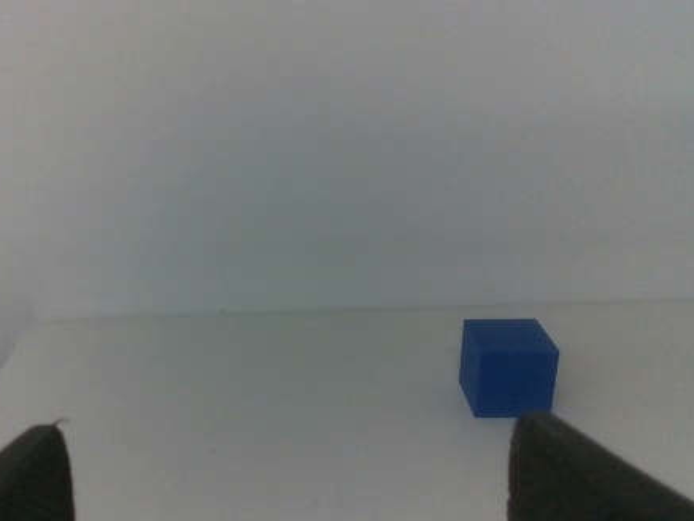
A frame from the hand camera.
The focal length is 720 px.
- What side-to-side motion aligns the claw with the blue cube, in mm? Use a full sentence.
- The arm's lateral step to align the jaws with the blue cube is 152 mm to the right.
- If the hand keeps moving straight where it points, how far until the fingertips are level with the blue cube, in mm? Use a full sentence.
- The approach depth from the fingertips to the blue cube is about 318 mm.
